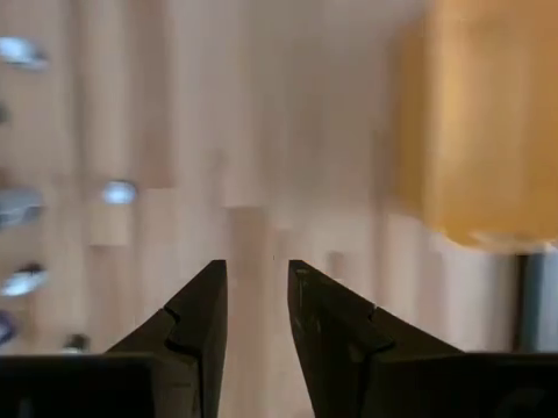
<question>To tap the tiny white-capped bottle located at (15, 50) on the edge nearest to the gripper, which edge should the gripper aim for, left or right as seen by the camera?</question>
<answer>right</answer>
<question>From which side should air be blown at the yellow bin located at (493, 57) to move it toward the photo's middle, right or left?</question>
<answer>right</answer>
